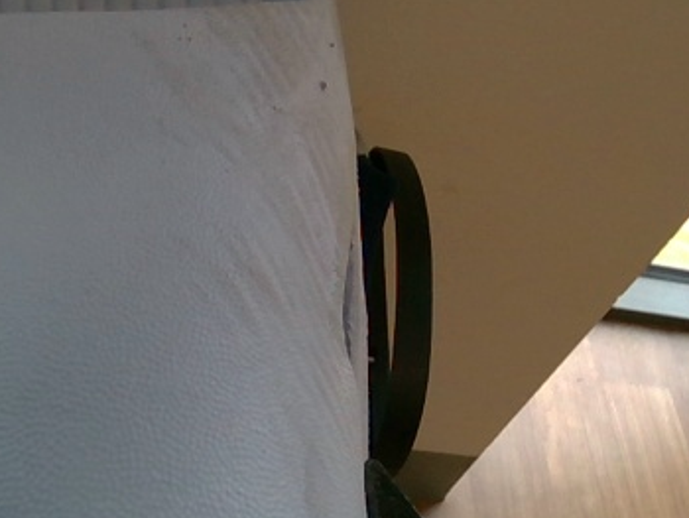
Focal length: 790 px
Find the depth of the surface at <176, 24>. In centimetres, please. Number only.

8.5

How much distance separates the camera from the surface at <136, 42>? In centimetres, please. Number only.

8.3

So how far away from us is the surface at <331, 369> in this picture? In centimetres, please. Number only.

7.7

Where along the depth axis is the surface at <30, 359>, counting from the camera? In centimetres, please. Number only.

6.5

